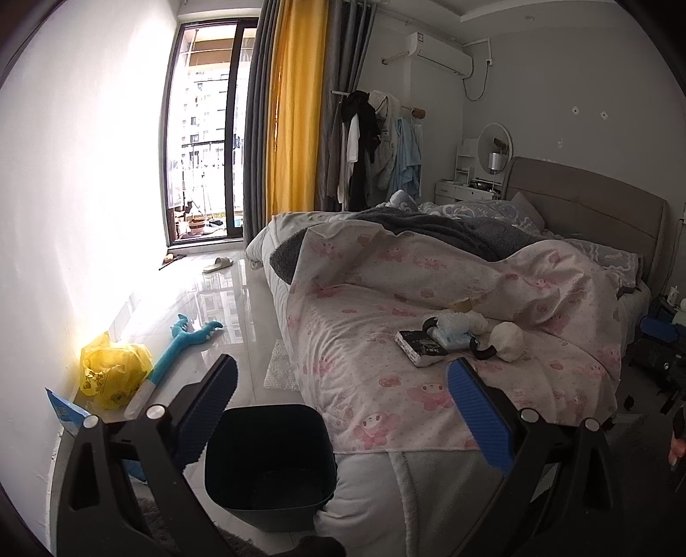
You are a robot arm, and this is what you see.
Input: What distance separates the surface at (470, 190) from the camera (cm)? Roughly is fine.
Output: The surface at (470, 190) lies at roughly 217 centimeters from the camera.
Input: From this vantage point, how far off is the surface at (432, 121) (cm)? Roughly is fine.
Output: Looking through the camera, the surface at (432, 121) is about 225 centimeters away.
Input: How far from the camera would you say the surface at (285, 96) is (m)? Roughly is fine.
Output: The surface at (285, 96) has a depth from the camera of 1.64 meters.
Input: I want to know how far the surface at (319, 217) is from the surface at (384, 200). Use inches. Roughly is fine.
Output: The Euclidean distance from the surface at (319, 217) to the surface at (384, 200) measures 48 inches.
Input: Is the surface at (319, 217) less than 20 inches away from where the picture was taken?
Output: No.
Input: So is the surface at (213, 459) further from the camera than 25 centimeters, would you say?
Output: Yes.
